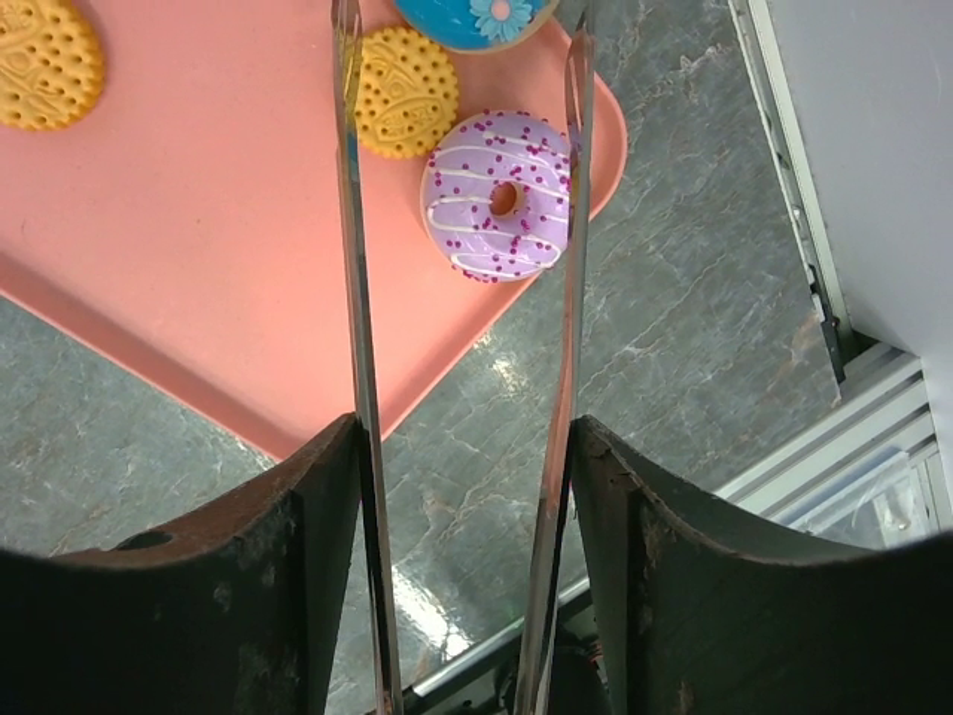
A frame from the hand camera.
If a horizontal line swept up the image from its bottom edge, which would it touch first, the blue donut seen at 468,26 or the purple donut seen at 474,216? the purple donut
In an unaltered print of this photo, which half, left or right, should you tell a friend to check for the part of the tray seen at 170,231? left
